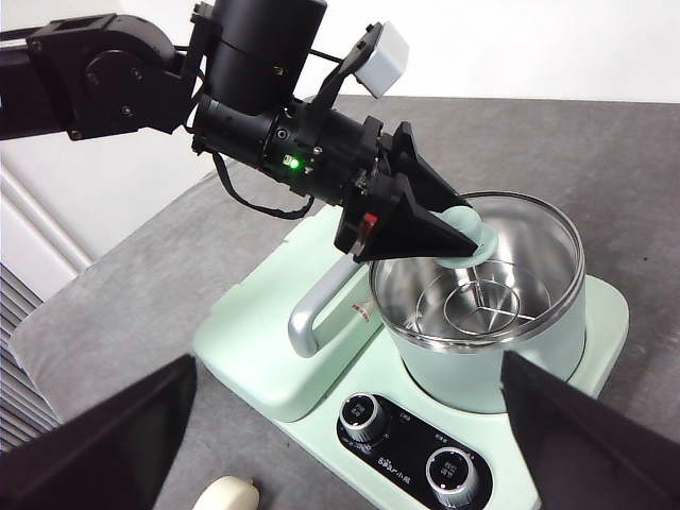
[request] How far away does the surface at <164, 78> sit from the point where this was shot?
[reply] approximately 10.9 in
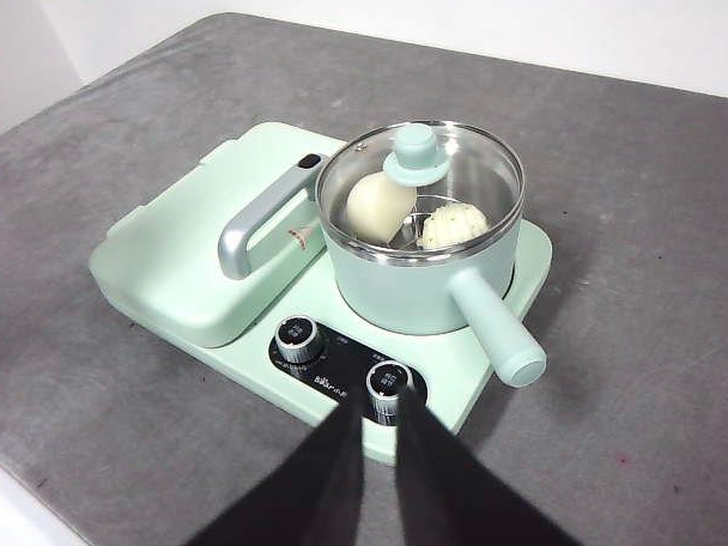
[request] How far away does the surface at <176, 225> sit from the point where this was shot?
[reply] approximately 19.4 in
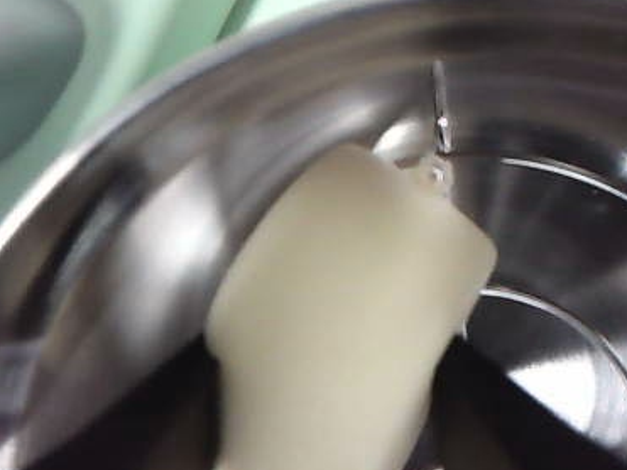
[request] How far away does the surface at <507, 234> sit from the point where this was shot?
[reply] approximately 6.1 in
